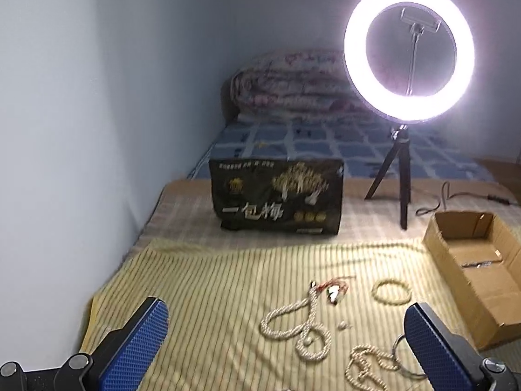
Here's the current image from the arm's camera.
**Someone sees this photo reflected in a mirror. Which half, left or right, should they look at to find the part of the cardboard box at (506, 297)?**
left

**To look directly at the cardboard box at (506, 297), should a person facing the camera head-on turn left or right?**
left

